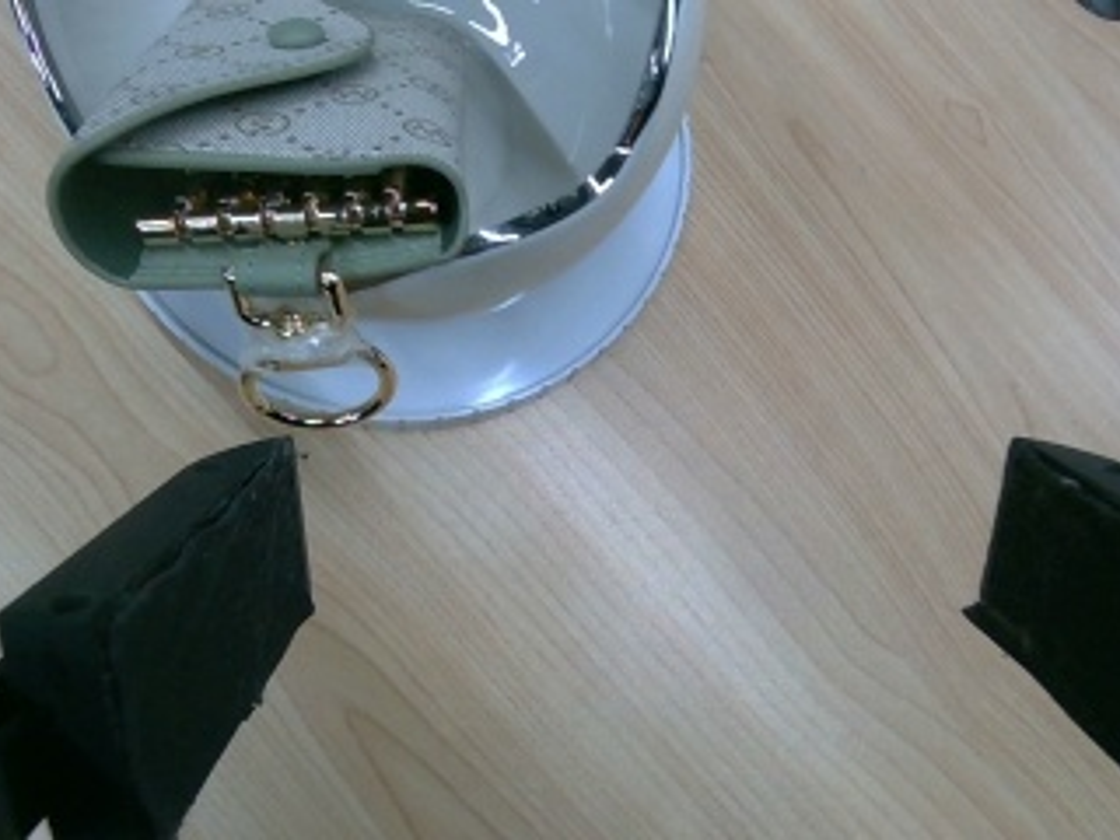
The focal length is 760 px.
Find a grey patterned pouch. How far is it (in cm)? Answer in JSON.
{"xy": [257, 166], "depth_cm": 11.9}
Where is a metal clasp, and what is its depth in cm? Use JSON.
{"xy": [306, 341], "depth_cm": 12.8}
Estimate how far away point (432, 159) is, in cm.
12.3
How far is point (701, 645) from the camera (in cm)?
22.4
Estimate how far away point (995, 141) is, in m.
0.271
